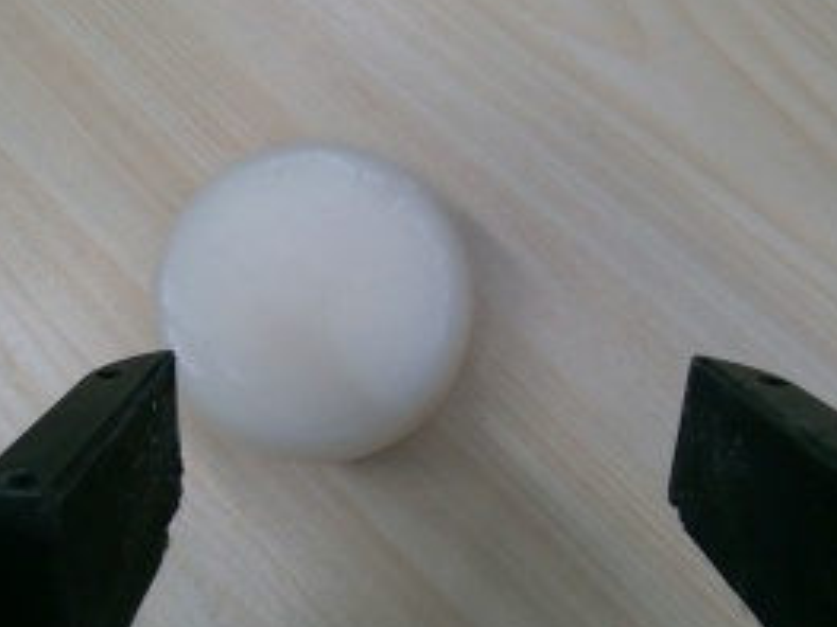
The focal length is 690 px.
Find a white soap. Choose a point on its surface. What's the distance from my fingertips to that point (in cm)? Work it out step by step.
Where the fingertips would meet: pixel (413, 380), depth ≈ 11.2 cm
White soap: pixel (313, 297), depth ≈ 13.3 cm
Forward = object depth − fingertip depth = 13.3 − 11.2 = 2.1 cm
Right of the fingertips ≈ -1.7 cm
Down from the fingertips ≈ -1.5 cm
Total distance = √(forward² + right² + down²) = √(2.1² + (-1.7)² + (-1.5)²) = 3.1 cm
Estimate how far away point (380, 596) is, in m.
0.161
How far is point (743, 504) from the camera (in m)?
0.082
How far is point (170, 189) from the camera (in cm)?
17.4
